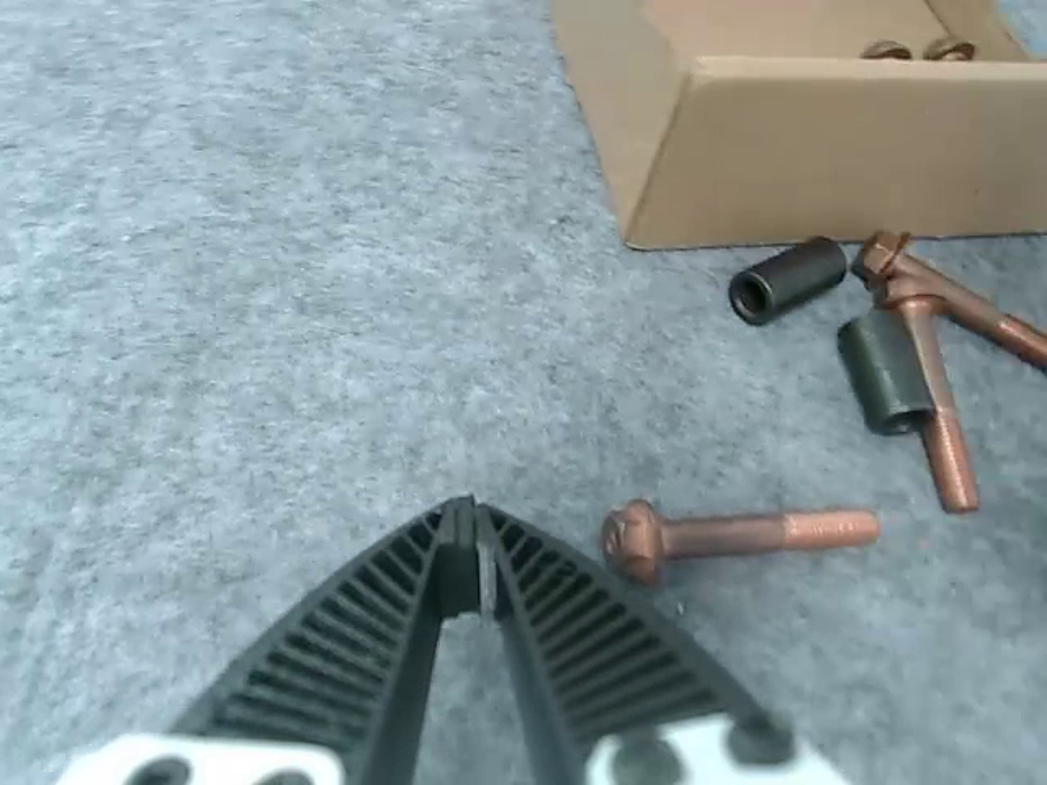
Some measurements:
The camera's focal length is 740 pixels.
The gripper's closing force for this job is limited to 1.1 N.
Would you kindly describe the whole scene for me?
A dark gripper with ribbed fingers points over a grey, felt-like surface. Copper-coloured bolts and dark hollow cylinders lie on the right side. An open cardboard box stands at the upper right, with a couple of copper-coloured pieces visible inside it.
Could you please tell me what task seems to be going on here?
Picking up or sorting hardware parts
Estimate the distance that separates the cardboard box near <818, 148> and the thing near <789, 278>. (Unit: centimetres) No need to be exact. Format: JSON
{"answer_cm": 4}
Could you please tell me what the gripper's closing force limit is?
1.1 N
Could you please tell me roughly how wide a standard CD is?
About 12 cm
